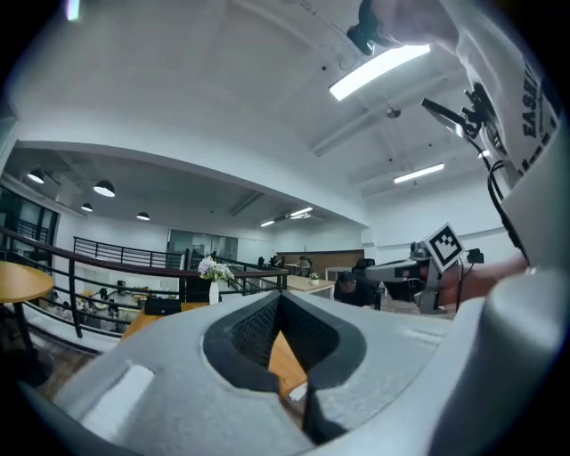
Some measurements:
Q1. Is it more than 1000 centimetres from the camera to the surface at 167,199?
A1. No

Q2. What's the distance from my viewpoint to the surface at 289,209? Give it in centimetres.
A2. It's 640.2 centimetres away.

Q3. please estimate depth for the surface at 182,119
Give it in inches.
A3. Depth: 48.7 inches.

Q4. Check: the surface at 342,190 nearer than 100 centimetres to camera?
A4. No

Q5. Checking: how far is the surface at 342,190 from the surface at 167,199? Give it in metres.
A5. Best guess: 6.894 metres.

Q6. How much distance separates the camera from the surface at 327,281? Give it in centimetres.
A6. The camera is 227.0 centimetres from the surface at 327,281.

